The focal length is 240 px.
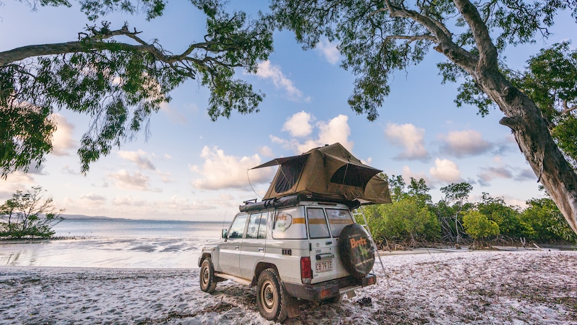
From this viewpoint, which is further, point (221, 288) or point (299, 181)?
point (221, 288)

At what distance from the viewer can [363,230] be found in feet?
16.0

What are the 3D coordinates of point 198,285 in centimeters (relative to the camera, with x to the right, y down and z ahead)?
(-288, 395, 755)

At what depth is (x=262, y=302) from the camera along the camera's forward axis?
4.78 metres

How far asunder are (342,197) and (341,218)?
0.53 m

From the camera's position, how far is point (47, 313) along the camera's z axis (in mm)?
4875

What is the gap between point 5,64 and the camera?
638 centimetres

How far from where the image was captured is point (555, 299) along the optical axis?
5.54m

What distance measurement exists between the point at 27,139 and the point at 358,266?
8.62 meters

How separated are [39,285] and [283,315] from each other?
815cm

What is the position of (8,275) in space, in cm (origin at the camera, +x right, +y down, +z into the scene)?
(-1033, 417, 869)

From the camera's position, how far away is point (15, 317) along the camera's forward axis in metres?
4.70

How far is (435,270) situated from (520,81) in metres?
9.81

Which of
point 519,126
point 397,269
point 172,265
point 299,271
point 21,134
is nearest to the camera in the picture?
point 299,271

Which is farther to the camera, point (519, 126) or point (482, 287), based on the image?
point (482, 287)

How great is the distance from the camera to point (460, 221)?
2967cm

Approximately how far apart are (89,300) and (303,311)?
17.5 feet

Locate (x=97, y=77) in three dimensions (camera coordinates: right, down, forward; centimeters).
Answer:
(-639, -284, 787)

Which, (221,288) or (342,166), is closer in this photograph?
(342,166)

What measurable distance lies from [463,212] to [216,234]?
52.8 metres

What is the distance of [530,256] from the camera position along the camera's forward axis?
38.8ft

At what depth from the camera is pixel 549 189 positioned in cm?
483

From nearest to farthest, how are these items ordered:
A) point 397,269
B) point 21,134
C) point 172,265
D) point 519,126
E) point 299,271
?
point 299,271 < point 519,126 < point 21,134 < point 397,269 < point 172,265
